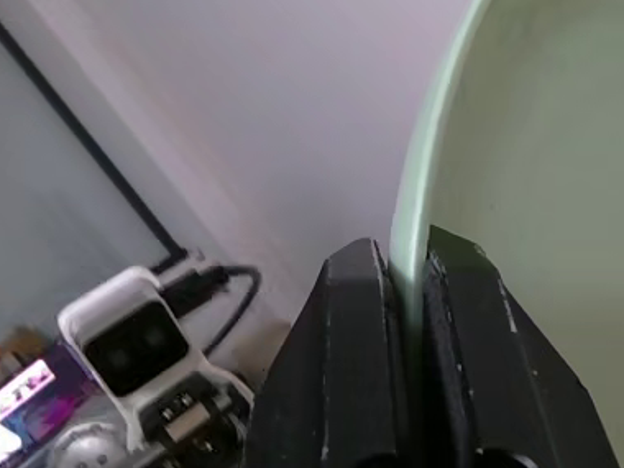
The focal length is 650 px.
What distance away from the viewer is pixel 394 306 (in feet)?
0.245

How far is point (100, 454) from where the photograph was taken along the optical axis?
1.119ft

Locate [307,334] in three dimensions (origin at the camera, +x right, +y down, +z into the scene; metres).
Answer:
(0.000, 0.011, 0.073)

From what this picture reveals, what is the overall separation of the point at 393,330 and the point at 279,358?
0.013m

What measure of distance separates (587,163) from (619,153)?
0.036 ft

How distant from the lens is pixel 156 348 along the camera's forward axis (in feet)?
0.976

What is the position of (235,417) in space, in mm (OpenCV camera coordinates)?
(-35, 84, 299)

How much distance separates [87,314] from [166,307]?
0.034m

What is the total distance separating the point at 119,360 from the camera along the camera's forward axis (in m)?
0.290

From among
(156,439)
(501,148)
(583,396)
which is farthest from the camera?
(156,439)

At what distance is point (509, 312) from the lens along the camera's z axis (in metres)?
0.072

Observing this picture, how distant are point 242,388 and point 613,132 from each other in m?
0.225

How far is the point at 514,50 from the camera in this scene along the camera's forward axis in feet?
0.386

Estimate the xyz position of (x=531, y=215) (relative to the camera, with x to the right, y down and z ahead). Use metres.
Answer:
(0.043, -0.004, 0.126)

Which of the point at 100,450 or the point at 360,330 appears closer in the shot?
the point at 360,330

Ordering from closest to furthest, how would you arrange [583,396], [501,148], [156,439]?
1. [583,396]
2. [501,148]
3. [156,439]

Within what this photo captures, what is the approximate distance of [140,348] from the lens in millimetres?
294

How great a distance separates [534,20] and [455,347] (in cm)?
7.7

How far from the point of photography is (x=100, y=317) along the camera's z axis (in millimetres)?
284

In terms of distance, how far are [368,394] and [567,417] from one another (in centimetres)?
2.0

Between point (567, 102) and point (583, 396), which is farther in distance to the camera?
point (567, 102)

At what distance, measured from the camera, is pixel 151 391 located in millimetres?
301

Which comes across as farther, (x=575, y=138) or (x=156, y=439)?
(x=156, y=439)
